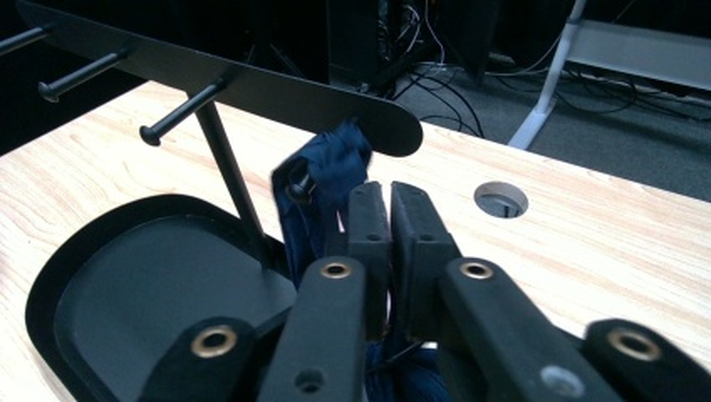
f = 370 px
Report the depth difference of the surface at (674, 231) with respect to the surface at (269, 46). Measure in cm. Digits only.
-108.6
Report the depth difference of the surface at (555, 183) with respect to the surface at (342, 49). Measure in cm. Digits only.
-112.3
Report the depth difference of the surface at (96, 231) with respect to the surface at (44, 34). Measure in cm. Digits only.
11.8
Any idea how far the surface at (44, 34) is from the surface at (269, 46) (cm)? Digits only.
130.2
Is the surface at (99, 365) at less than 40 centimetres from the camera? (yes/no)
yes
